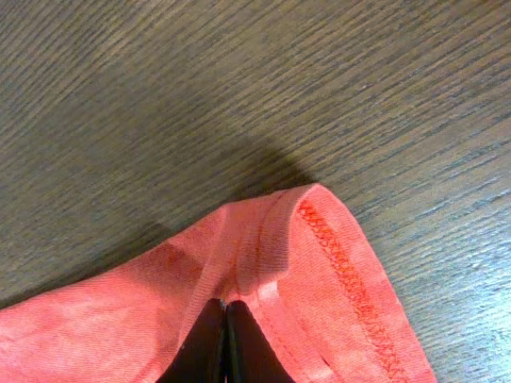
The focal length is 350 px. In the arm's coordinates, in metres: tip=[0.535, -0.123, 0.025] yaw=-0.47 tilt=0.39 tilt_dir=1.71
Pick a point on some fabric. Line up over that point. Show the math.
Fabric: pixel (276, 253)
Where the gripper would land: (238, 288)
Offset right in the image ~ 0.012 m
Offset up in the image ~ 0.013 m
Image right, in the arm's axes = (cos(yaw), sin(yaw)) = (cos(-0.47), sin(-0.47)) = (0.892, -0.453)
Image up, in the arm's axes = (-sin(yaw), cos(yaw)) = (0.453, 0.892)
Move = offset right * image right + offset up * image up = 0.012 * (0.892, -0.453) + 0.013 * (0.453, 0.892) = (0.017, 0.006) m
Target = tip + move = (0.535, -0.123) + (0.017, 0.006) = (0.552, -0.117) m
Length of the move = sqrt(0.017**2 + 0.006**2) = 0.018 m
Lined up before the move (within 0.02 m)? 0.018 < 0.02, so yes
